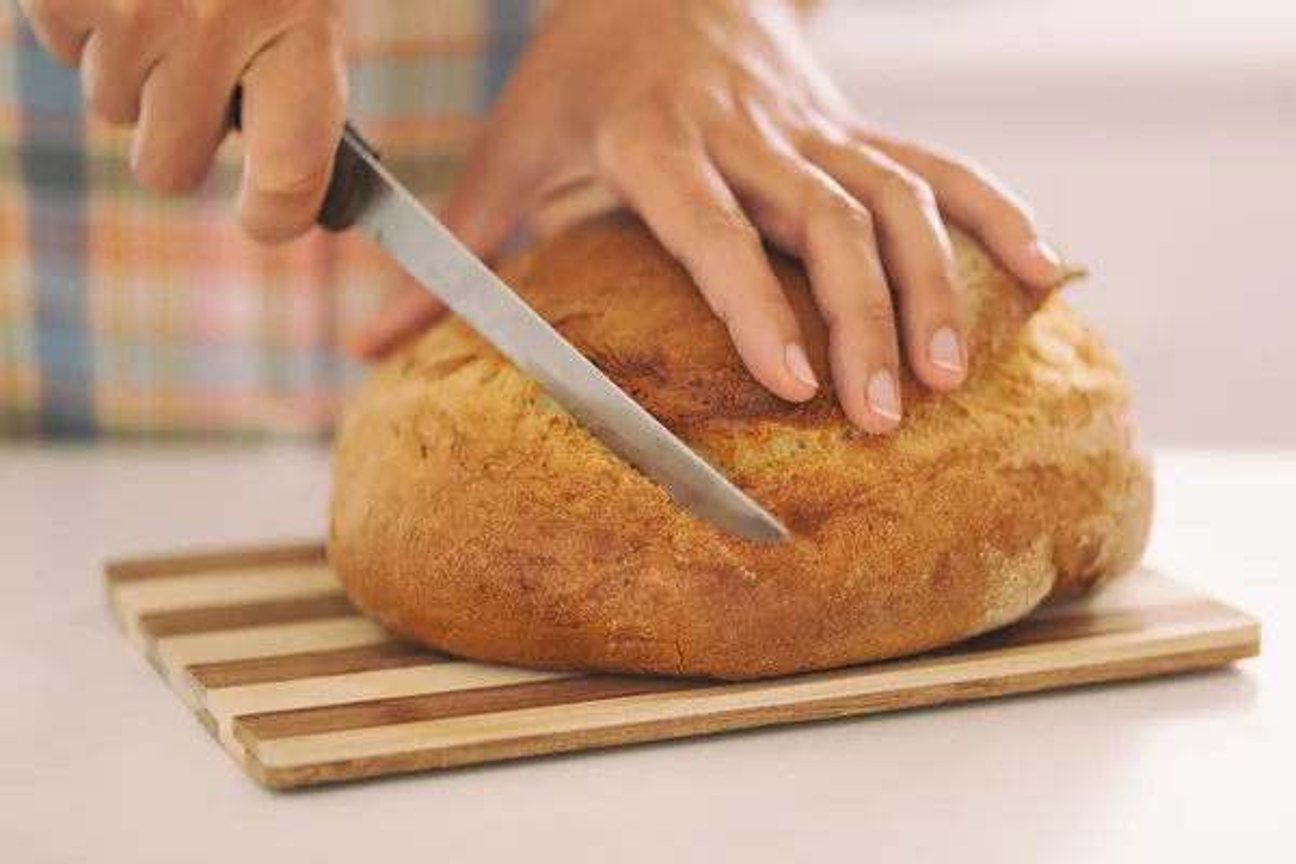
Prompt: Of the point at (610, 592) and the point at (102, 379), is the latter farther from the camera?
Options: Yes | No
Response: Yes

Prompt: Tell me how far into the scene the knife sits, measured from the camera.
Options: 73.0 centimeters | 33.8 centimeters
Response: 73.0 centimeters

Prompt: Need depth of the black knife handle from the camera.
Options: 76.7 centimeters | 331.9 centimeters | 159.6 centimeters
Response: 76.7 centimeters

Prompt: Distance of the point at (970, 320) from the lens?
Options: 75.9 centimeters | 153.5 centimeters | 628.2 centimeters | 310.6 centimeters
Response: 75.9 centimeters

